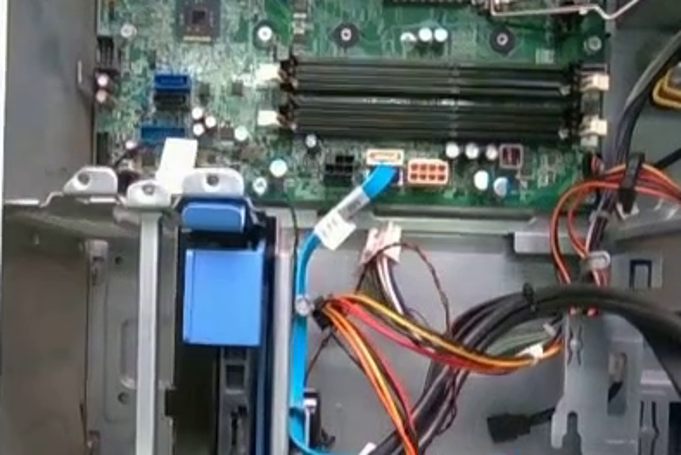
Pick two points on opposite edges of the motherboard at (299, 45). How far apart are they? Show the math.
Actual span ≈ 24.2 cm
Edges: (99, 45), (605, 45)
Span in pixels = 605 − 99 = 506 px
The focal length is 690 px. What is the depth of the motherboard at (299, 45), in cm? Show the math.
Depth = focal length × actual span / span in pixels = 690 × 24.2 / 506 = 33.0 cm
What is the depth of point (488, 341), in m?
0.296
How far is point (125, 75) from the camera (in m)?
0.329
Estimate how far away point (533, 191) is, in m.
0.330
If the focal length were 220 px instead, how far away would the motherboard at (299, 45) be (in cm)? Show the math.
Depth = focal length × actual span / span in pixels = 220 × 24.2 / 506 = 10.5 cm
